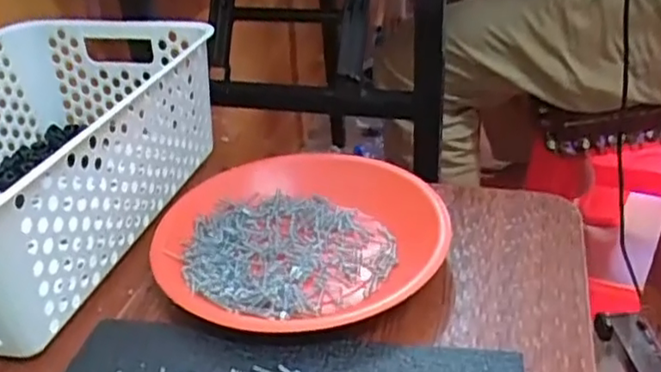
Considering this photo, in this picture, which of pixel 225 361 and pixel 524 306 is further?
pixel 524 306

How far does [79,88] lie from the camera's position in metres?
0.589

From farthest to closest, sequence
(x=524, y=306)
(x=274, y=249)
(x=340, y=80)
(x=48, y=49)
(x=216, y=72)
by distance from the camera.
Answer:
(x=216, y=72) → (x=340, y=80) → (x=48, y=49) → (x=274, y=249) → (x=524, y=306)

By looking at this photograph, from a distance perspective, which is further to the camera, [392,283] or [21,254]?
[392,283]

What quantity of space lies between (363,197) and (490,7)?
461mm

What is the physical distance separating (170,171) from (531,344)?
0.291m

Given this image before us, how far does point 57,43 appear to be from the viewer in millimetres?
570

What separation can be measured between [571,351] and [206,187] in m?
0.273

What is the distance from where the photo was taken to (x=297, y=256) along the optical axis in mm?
434

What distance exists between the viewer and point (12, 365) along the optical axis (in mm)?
381

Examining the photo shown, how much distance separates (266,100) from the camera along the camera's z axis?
0.727 metres

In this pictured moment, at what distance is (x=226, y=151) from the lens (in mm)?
1525

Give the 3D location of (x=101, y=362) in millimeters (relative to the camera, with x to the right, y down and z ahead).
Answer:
(-129, 99, 360)

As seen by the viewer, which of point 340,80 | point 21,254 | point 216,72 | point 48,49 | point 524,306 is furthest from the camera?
point 216,72

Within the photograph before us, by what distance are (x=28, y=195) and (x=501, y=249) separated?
0.304 meters

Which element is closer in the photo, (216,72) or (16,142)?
(16,142)

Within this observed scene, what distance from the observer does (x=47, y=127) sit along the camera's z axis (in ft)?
1.952

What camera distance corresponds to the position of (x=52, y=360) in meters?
0.381

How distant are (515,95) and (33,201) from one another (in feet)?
2.052

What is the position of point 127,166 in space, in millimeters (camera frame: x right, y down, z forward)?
(-135, -13, 427)

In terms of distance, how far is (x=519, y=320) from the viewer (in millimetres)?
389

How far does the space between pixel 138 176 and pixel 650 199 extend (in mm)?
981

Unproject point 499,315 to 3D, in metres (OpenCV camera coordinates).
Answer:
(0.104, 0.080, 0.395)
